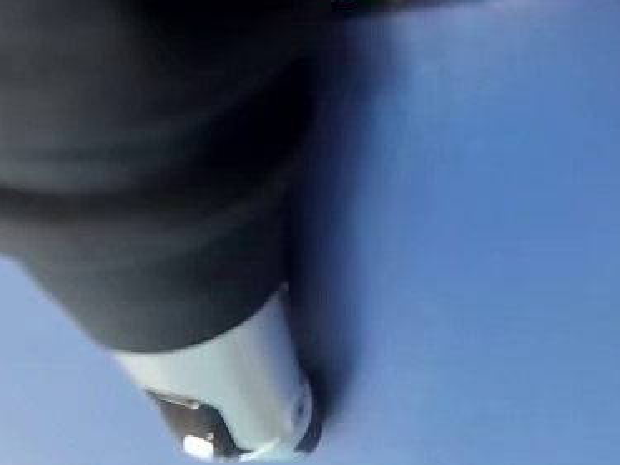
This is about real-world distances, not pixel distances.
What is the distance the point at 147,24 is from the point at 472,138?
4.1cm

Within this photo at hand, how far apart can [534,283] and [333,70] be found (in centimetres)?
4.4

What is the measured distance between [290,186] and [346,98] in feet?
0.05

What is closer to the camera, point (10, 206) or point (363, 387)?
point (10, 206)

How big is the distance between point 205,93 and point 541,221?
0.158 ft

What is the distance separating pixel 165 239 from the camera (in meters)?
0.07

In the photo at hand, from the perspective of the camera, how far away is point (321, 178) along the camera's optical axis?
0.08 metres

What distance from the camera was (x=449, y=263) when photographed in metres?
0.08

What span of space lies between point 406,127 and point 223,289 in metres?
0.04

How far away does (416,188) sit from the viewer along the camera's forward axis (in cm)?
7.5

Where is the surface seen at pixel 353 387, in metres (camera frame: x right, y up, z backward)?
(0.009, -0.031, -0.098)

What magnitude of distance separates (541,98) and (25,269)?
7.4 centimetres

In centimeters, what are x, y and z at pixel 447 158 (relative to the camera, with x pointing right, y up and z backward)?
(2.0, 1.1, -7.0)

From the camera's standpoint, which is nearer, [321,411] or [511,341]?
[511,341]

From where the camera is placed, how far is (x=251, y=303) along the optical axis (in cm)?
8.1

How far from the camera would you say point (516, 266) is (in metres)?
0.07

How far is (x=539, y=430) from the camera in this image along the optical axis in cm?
7.6

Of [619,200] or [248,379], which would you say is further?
[248,379]

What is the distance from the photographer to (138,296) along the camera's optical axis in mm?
76

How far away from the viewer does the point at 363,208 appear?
8.1cm

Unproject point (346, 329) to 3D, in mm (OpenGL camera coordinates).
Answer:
(7, -19, -96)
